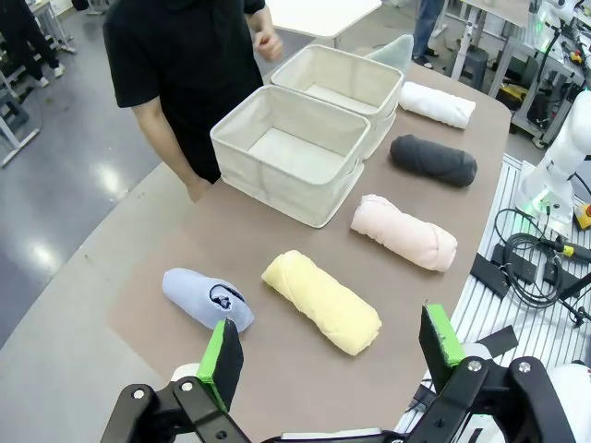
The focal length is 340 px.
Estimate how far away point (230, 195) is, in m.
0.748
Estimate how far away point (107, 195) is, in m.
1.876
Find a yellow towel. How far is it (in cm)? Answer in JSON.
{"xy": [345, 318], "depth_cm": 53.2}
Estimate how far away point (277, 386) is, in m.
0.538
